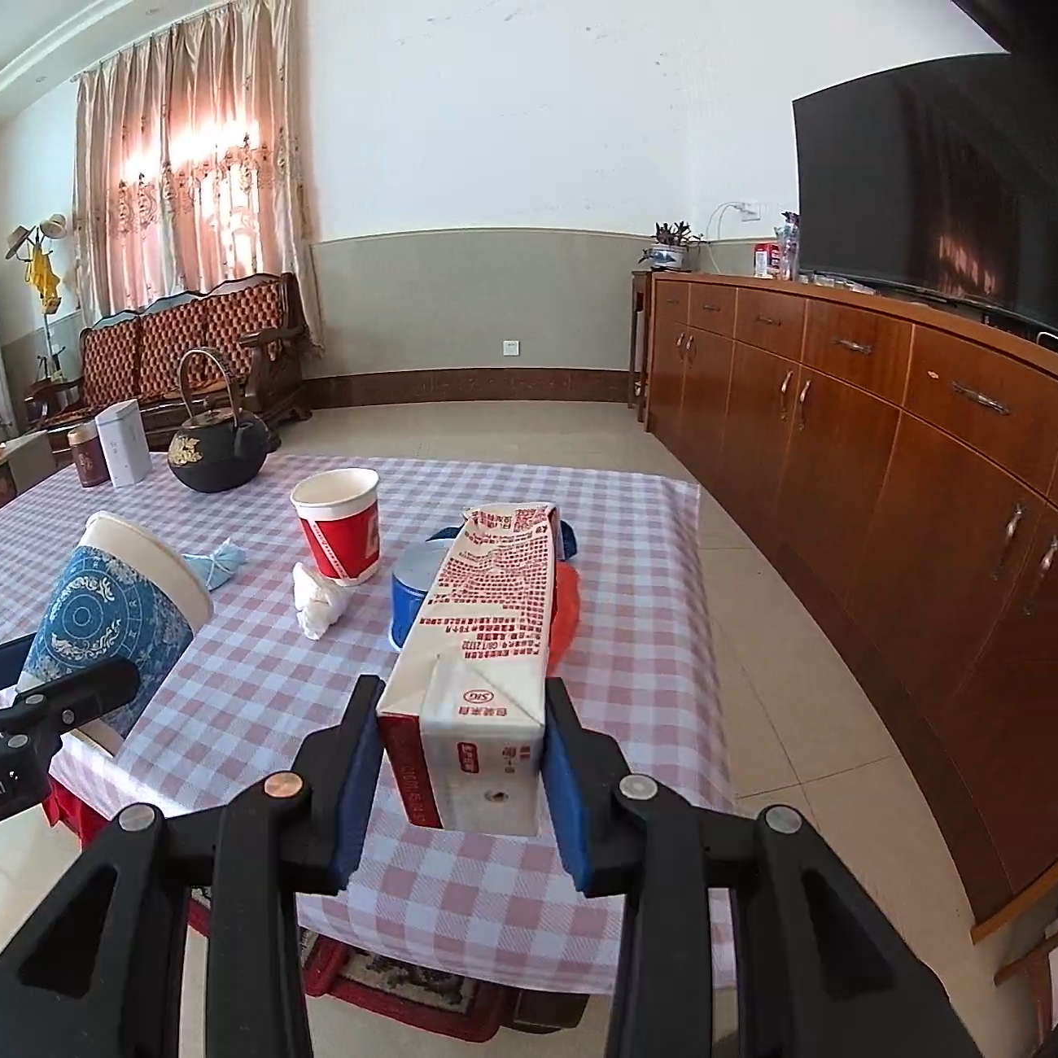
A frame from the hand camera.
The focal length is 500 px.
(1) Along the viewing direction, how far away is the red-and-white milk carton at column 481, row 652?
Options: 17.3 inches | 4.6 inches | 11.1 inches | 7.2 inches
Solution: 4.6 inches
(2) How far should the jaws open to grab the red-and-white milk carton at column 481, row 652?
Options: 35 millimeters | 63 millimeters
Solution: 35 millimeters
